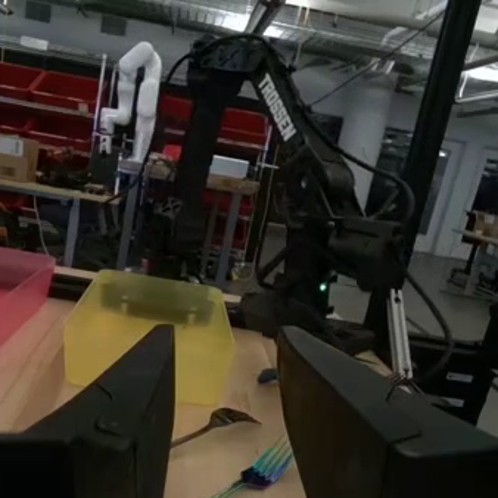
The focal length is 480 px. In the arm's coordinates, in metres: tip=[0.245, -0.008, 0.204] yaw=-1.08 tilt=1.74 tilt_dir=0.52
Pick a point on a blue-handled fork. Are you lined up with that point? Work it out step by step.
Blue-handled fork: at (271, 464)
Going straight down, the gripper lands: below the picture
Error right in the picture ≈ 0.099 m
Error up in the picture ≈ 0.286 m
Picture right, in the arm's axes = (cos(yaw), sin(yaw)) = (cos(-1.08), sin(-1.08)) = (0.471, -0.882)
Picture up, in the arm's axes = (-sin(yaw), cos(yaw)) = (0.882, 0.471)
Move = error right × picture right + error up × picture up = 0.099 × (0.471, -0.882) + 0.286 × (0.882, 0.471) = (0.299, 0.047) m
Target = tip + move = (0.245, -0.008) + (0.299, 0.047) = (0.544, 0.039) m
Length of the move = √(0.299² + 0.047²) = 0.303 m
Lined up (within 0.02 m)? 0.303 ≥ 0.02, so no
